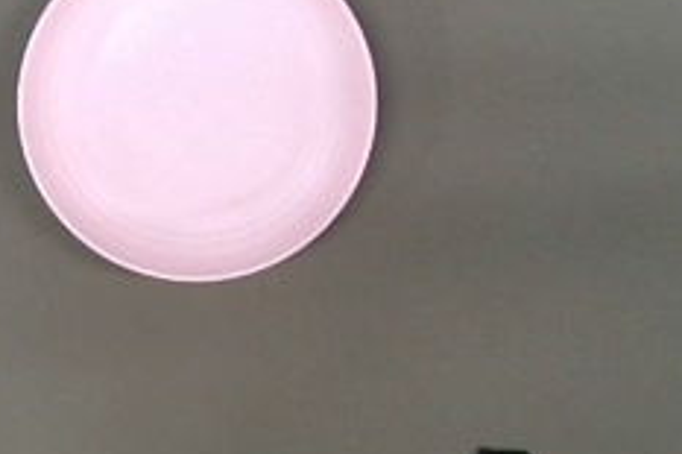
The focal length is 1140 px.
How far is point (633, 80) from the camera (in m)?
0.655
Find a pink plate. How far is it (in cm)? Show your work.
Location: (200, 103)
Edges: (16, 105), (376, 105)
Apparent span = 376 − 16 = 360 px
Real span ≈ 20.1 cm
Depth = focal length × real span / apparent span = 1140 × 20.1 / 360 = 63.6 cm
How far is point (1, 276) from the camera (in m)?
0.664
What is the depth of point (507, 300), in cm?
67.3
